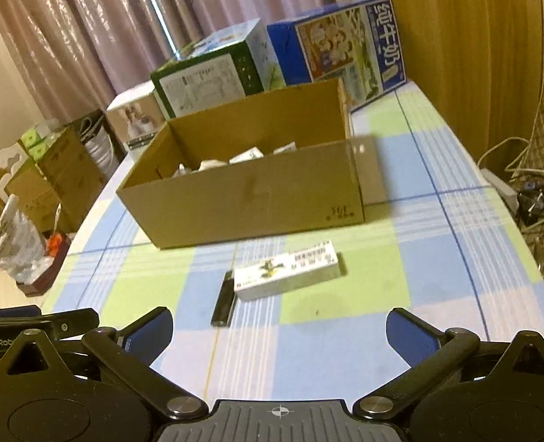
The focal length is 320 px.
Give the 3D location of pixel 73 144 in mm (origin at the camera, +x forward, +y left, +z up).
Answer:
(1355, 960, 373)

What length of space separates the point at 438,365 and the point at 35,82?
2306 millimetres

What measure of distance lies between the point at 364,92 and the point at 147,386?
70.5 centimetres

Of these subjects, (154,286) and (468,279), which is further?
(154,286)

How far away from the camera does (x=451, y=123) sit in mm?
813

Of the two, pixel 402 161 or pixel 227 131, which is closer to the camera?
pixel 402 161

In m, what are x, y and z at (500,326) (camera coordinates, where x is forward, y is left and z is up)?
(0.265, -0.234, -0.107)

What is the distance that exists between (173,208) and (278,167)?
0.557ft

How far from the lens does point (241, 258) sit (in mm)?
461

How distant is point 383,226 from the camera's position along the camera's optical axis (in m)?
0.421

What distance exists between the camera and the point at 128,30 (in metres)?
1.378

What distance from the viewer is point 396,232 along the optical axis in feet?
1.334

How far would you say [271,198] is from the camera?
16.51 inches

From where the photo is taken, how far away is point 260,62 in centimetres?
58.1

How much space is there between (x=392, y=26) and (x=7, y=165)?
1.760 metres

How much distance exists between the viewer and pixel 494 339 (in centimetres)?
25.8

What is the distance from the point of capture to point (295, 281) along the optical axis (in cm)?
38.3

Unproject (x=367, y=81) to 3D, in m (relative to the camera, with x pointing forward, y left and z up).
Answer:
(0.640, -0.202, 0.300)

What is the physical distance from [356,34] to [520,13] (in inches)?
20.93

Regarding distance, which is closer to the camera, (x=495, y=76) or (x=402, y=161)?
(x=402, y=161)

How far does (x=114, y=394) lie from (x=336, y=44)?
650mm

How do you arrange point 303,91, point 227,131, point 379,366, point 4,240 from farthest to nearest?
1. point 4,240
2. point 227,131
3. point 303,91
4. point 379,366

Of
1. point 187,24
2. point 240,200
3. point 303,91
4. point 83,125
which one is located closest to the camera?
point 240,200
